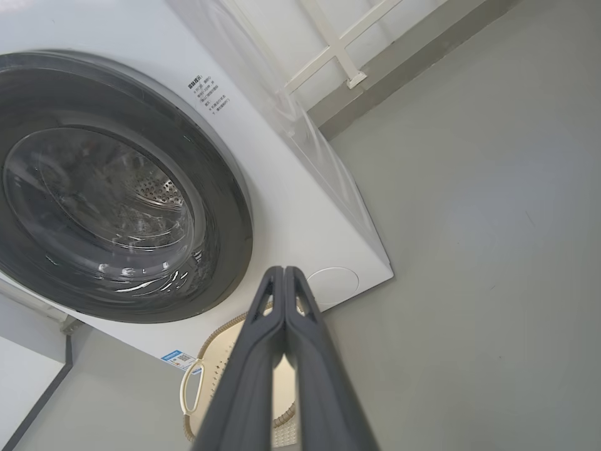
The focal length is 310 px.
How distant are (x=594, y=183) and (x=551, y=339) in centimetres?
27.0

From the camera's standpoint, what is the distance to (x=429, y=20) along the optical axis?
114.7 centimetres

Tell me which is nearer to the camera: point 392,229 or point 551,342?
point 551,342

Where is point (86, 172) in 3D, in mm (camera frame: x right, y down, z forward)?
(-334, -83, 449)

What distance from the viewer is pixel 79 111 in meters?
0.342

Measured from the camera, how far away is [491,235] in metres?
0.554

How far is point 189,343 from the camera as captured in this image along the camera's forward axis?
690 millimetres

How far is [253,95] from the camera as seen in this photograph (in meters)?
0.406

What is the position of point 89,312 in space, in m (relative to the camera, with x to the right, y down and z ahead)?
(-0.406, 0.168, 0.551)

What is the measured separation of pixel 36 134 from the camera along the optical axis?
1.238ft

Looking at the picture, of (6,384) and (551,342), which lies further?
(6,384)

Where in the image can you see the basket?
[225, 351]

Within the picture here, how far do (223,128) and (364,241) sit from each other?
299 mm

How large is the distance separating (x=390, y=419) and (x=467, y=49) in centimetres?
111.9

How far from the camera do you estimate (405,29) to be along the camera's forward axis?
1.172 m

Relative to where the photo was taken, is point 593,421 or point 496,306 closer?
point 593,421

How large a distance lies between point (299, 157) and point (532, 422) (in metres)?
0.428

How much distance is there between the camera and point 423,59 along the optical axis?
3.599 feet
